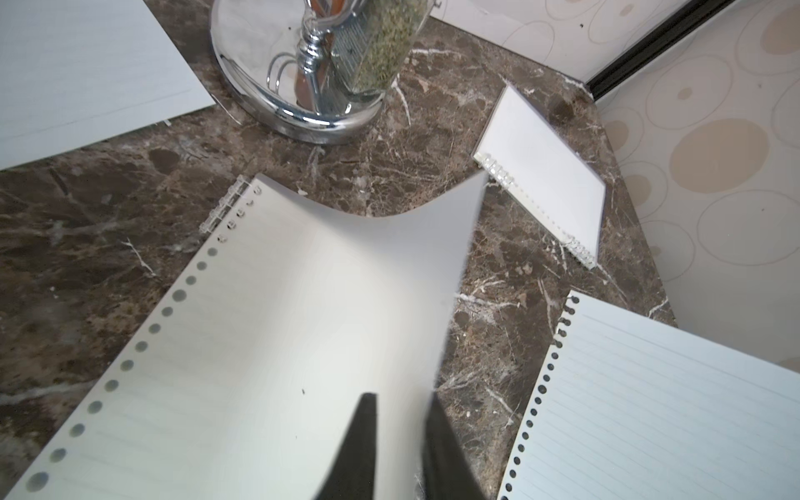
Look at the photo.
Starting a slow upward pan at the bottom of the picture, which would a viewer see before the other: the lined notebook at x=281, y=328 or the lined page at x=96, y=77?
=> the lined notebook
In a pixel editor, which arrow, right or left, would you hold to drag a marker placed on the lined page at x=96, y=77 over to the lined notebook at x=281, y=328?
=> right
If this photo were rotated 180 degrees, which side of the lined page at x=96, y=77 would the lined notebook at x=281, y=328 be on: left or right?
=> left
